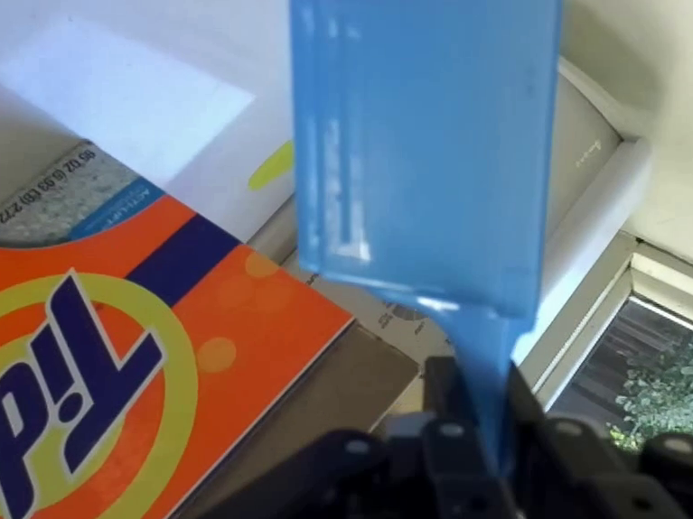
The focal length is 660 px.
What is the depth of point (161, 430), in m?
0.247
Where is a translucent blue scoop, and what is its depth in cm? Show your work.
Pixel: (424, 153)
Endpoints: (298, 238), (544, 238)
Size in the image = 544 - 298 = 246 px
Actual size ~ 5.5 cm
Distance from the camera = focal length * actual size / size in the image = 660 * 5.5 / 246 = 14.8 cm
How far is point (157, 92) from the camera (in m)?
0.359
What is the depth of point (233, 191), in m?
0.452
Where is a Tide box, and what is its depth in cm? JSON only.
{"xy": [36, 433], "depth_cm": 25.5}
